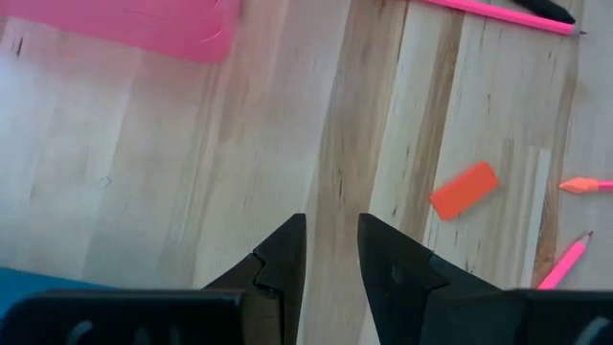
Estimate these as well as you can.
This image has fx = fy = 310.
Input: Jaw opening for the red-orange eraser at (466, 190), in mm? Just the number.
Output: 24
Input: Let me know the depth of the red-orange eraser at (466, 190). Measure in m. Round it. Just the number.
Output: 0.23
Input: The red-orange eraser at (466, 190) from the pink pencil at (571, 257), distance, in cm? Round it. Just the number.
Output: 10
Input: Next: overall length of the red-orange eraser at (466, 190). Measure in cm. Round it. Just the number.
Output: 5
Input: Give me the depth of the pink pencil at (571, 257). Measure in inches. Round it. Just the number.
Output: 9
